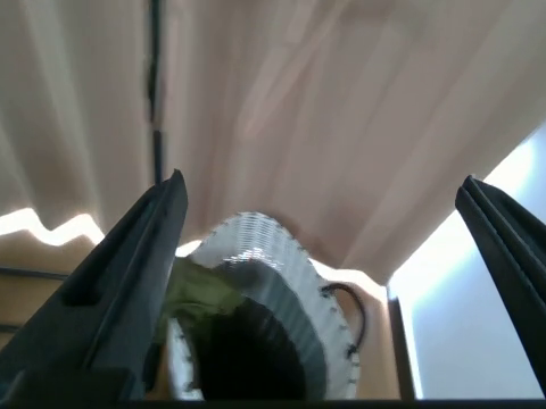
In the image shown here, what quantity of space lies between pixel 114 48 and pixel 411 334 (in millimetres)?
1179

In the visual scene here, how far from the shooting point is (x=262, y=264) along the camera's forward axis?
3.282 feet

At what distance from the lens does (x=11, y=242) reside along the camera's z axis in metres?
1.19

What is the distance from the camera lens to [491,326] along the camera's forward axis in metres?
0.88

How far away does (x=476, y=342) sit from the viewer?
36.22 inches

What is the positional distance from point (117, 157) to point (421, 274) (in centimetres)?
102.5

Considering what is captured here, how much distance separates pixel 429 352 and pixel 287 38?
982mm

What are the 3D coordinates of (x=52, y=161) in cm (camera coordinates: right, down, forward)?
(-63.1, -12.2, 109.2)

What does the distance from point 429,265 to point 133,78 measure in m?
1.01

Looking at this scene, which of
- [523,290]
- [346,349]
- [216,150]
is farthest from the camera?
[216,150]

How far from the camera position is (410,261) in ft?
4.16

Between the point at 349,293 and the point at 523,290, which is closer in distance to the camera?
the point at 523,290

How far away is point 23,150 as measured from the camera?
106.2cm

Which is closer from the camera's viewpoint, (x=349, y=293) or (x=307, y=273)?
(x=307, y=273)

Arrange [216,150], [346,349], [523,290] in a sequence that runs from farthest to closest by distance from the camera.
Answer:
[216,150] → [346,349] → [523,290]

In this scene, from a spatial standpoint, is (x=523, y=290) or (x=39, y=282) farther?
(x=39, y=282)

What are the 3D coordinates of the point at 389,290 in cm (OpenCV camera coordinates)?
(44.0, 32.5, 135.4)

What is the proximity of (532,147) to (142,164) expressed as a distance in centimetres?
104.1

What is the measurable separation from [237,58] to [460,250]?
802mm

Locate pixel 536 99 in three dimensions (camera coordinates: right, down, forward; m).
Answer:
(0.648, -0.259, 0.852)

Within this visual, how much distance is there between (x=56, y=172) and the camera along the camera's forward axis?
1.13 metres

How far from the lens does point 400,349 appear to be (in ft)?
3.97

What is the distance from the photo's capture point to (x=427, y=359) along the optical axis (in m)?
1.10
